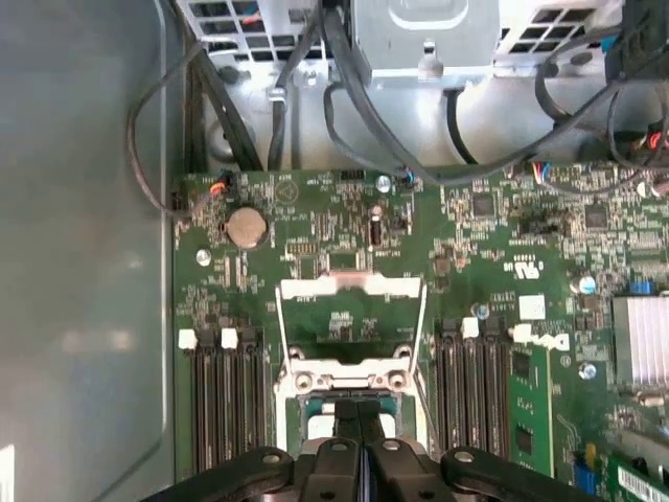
the cpu cover at [350, 286] → the point at [95, 478] length (centimetres) = 13
distance between the green circuit board at [502, 241] and the point at [332, 23] (centimetres) = 13
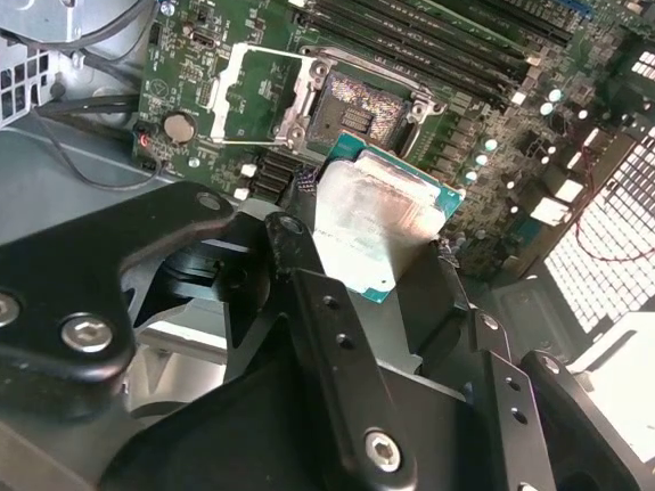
the point at [590, 197] → the cpu cover at [253, 90] length (centimetres) = 24
distance between the point at [556, 141] and the point at [649, 132] (centimetres) = 6
